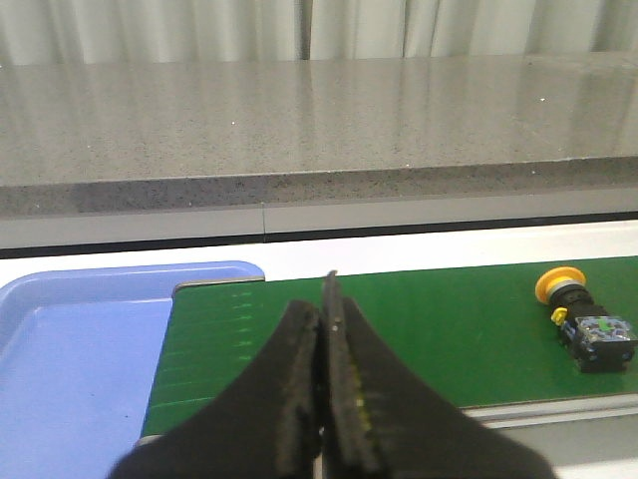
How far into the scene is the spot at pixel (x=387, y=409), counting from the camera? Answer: 6.7 cm.
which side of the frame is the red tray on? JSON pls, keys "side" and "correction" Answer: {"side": "left", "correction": "the tray is blue, not red"}
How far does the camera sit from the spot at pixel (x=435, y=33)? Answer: 103.8 cm.
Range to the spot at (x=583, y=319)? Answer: 34.8 cm.
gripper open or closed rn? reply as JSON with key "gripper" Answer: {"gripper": "closed"}
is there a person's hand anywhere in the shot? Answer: No, there's no hand in view.
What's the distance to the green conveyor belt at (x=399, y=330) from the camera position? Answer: 37.2 cm.
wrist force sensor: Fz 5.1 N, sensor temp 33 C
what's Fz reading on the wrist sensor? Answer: Fz is reading 5.1 N.
